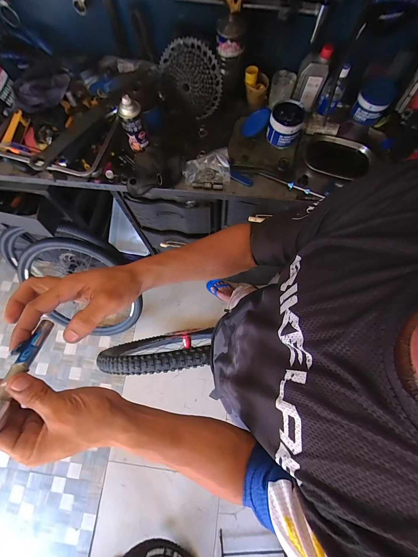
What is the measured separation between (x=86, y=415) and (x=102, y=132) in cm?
77.5

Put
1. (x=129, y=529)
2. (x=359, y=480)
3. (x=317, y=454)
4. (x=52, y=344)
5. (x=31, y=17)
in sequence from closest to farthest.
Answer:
1. (x=359, y=480)
2. (x=317, y=454)
3. (x=31, y=17)
4. (x=129, y=529)
5. (x=52, y=344)

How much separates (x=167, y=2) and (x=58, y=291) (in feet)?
2.732

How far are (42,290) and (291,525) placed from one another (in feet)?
1.224

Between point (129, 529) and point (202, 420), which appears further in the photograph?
point (129, 529)

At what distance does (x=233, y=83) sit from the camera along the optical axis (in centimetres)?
77.1

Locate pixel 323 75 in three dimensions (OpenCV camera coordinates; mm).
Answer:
(341, -607, 725)

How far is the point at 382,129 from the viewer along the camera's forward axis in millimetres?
808

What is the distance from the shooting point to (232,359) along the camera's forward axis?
1.649ft

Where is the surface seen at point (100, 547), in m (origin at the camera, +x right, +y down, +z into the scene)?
(-0.522, 1.299, 1.169)

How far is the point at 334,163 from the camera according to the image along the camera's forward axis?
0.859 metres

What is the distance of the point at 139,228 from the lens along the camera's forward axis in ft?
3.375

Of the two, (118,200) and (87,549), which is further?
(87,549)

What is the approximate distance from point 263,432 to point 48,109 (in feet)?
3.207

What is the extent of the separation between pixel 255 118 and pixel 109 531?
6.238 feet

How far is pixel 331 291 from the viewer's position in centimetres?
23.8

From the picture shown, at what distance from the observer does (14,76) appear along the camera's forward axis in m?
0.864

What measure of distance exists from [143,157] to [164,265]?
528 millimetres

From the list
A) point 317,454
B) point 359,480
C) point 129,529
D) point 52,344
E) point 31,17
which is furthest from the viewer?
point 52,344

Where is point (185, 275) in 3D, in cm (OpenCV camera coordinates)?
(-3.7, -0.5, 37.9)

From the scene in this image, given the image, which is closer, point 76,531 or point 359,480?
point 359,480

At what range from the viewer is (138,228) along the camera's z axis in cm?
105.5

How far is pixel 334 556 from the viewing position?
0.614ft
